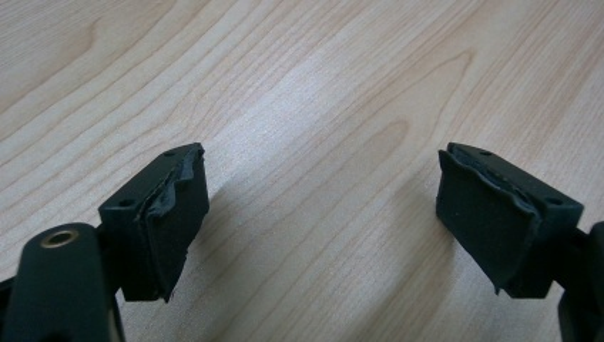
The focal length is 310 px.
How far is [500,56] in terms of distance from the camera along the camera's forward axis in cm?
13.0

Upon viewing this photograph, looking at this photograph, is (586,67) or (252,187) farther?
(586,67)

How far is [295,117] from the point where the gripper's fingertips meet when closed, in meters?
0.03

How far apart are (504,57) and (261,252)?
0.13 meters

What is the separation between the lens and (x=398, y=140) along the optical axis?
0.11 meters

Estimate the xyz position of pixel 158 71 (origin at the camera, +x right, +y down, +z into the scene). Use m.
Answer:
(-0.058, -0.040, 0.125)

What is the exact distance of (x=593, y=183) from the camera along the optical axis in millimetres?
106

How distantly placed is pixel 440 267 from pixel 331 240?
0.03 meters

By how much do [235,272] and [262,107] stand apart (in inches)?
2.38

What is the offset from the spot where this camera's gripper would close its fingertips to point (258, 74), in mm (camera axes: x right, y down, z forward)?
(-27, -41, 13)

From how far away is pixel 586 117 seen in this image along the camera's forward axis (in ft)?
0.38

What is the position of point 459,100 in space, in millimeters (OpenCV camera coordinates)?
(61, -28, 120)

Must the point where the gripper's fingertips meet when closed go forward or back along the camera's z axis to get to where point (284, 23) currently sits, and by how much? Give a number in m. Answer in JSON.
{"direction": "forward", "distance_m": 0.025}

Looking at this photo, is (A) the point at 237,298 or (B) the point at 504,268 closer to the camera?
(B) the point at 504,268

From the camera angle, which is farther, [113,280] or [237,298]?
[237,298]

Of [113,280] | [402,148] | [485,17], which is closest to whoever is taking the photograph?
[113,280]

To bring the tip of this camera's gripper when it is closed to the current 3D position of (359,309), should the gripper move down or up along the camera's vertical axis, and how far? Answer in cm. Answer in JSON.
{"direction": "down", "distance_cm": 3.8}

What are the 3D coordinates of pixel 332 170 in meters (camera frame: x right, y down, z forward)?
(0.011, 0.000, 0.107)

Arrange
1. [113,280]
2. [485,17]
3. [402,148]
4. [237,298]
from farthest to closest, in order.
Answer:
[485,17]
[402,148]
[237,298]
[113,280]

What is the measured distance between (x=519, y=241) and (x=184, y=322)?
0.284 feet

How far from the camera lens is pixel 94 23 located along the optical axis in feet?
0.45

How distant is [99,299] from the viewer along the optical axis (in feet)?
0.16

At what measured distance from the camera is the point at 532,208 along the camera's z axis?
6.1cm

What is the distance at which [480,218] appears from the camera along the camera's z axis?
0.07 meters

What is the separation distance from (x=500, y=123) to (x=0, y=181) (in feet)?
0.59

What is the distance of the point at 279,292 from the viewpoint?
0.09 metres

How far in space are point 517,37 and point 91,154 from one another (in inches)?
7.06
